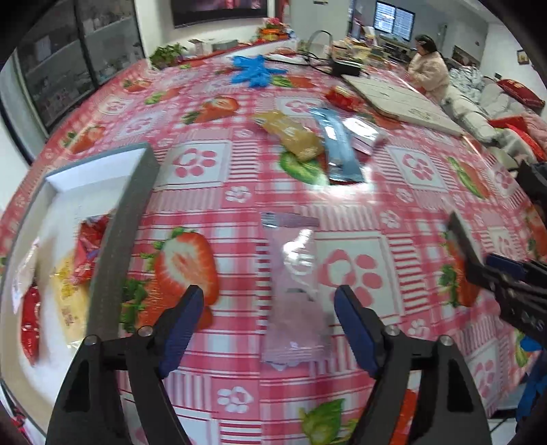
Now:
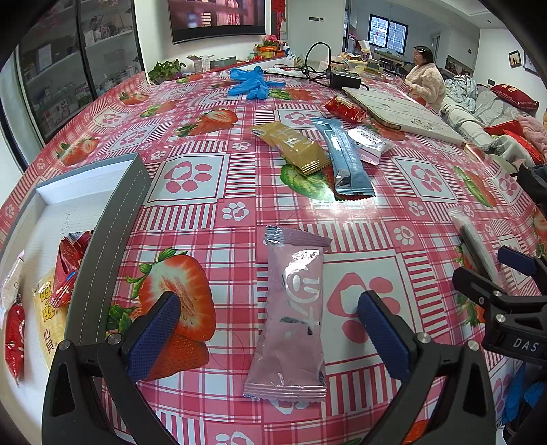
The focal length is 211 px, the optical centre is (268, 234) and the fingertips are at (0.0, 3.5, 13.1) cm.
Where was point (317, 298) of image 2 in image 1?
[307, 268]
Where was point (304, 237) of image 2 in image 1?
[296, 220]
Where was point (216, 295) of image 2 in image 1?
[221, 266]
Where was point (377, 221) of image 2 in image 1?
[365, 205]
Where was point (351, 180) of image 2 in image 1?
[344, 167]
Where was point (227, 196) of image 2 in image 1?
[231, 181]
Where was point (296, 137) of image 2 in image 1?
[294, 127]
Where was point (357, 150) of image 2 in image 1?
[351, 139]
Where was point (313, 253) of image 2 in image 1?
[305, 231]
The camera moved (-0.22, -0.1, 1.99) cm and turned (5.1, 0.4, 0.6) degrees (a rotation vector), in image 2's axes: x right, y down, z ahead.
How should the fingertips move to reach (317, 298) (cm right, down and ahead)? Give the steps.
Match in image 1: (307, 268)
Lens distortion: too large to triangulate
Depth ≈ 9.8 cm
Right of the camera ≈ 2.4 cm
Down from the camera ≈ 3.2 cm
Offset = (right, down, depth) − fingertips = (2.4, 3.2, 9.8) − (0.0, 3.5, 13.1) = (2.4, -0.3, -3.3) cm
Is that point where the fingertips would close? maybe
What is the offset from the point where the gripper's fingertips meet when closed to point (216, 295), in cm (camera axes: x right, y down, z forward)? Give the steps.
Match in image 1: (221, 266)
Lens distortion: small
Corrected for the turn = (221, 266) rotated by (-5.1, -0.4, -0.6) degrees = (219, 286)
Shift in y = 286 − 295 = -9 px, too small to triangulate
Depth ≈ 11.3 cm
Right of the camera ≈ -2.9 cm
Down from the camera ≈ 3.5 cm
Offset = (right, down, depth) − fingertips = (-2.9, 3.5, 11.3) − (0.0, 3.5, 13.1) = (-2.9, 0.0, -1.8) cm
Is that point where the fingertips would close? maybe
